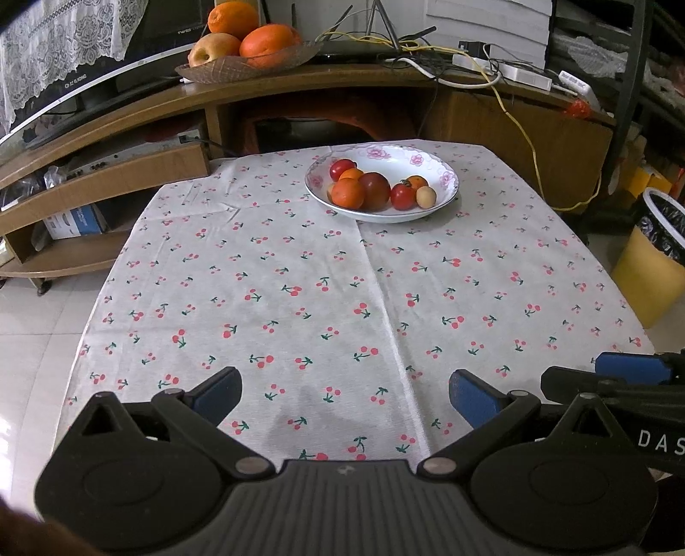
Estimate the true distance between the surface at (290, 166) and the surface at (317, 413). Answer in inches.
Roughly 15 in
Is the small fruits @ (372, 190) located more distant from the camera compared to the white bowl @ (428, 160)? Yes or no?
No
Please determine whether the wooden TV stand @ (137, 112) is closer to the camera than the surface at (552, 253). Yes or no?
No
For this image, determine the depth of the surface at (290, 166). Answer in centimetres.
Roughly 45 cm
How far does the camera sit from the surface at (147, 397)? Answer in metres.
Roughly 0.21 m
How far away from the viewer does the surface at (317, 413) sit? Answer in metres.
Roughly 0.21 m
